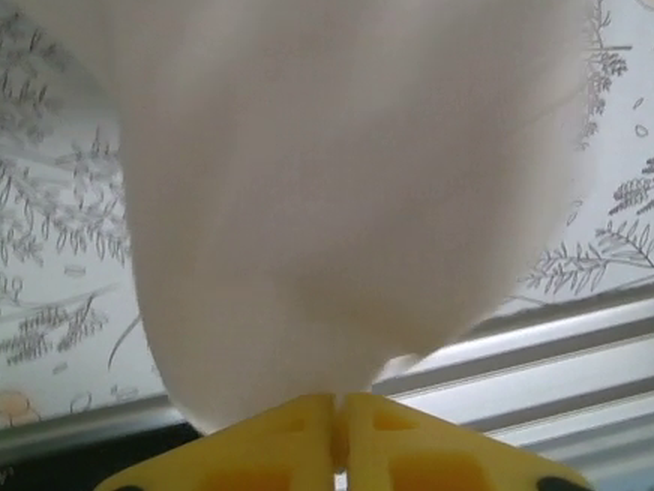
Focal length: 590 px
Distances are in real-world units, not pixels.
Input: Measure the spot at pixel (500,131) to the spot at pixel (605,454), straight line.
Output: around 15.8 cm
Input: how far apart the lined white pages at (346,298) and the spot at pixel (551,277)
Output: not in frame
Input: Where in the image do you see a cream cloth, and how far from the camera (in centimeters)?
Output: (324,113), 16.0 cm
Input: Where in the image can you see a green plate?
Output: can't see any green plate
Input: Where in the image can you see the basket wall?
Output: no basket wall in this image
